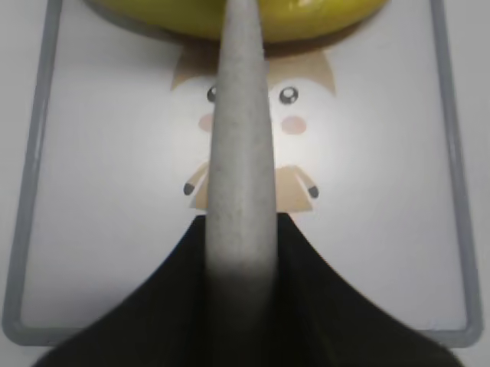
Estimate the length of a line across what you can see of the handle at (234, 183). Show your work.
Physical size ≈ 1.7 cm
Endpoints: (208, 183), (274, 183)
Apparent size = 274 − 208 = 66 px
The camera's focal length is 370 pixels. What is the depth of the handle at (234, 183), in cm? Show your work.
Distance from the camera = focal length × physical size ÷ apparent size = 370 × 1.7 ÷ 66 = 9.5 cm
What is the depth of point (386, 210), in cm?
19.0
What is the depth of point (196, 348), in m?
0.081
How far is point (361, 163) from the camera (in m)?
0.195
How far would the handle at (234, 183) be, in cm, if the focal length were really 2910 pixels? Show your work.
Distance from the camera = focal length × physical size ÷ apparent size = 2910 × 1.7 ÷ 66 = 75.0 cm
